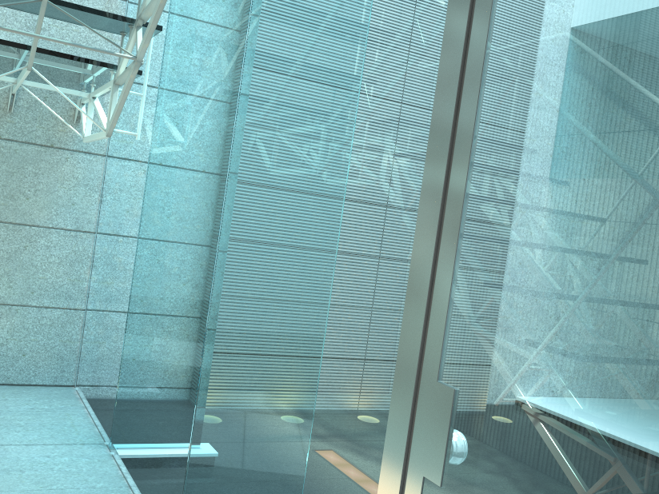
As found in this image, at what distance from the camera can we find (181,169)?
2378 mm

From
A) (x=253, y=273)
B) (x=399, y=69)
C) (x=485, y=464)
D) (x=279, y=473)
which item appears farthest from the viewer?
(x=253, y=273)

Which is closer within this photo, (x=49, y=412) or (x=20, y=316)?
(x=49, y=412)

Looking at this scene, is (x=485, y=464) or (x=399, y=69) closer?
(x=485, y=464)

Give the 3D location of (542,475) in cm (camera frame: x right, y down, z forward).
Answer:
(26, 27, 87)

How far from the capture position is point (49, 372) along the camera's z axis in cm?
358

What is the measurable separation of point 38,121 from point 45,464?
1714mm

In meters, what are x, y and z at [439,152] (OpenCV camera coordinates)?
(0.17, -0.15, 1.11)

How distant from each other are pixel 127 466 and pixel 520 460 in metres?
1.98

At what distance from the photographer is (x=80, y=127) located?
3544 millimetres

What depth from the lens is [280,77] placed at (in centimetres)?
172

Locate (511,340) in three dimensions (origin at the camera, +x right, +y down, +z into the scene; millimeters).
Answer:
(237, 122, 938)

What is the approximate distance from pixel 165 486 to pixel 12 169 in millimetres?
1987

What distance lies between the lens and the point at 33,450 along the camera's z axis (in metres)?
2.69

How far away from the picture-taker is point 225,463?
5.75 ft

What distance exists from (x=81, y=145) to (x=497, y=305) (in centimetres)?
304

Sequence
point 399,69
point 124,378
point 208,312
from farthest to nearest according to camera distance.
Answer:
point 124,378
point 208,312
point 399,69

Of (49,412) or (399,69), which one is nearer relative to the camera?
(399,69)

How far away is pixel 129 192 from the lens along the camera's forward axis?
3037 mm

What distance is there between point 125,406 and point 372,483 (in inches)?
68.1

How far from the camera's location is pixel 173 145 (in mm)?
2501

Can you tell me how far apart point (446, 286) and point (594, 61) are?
1.23 ft

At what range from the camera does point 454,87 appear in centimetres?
109
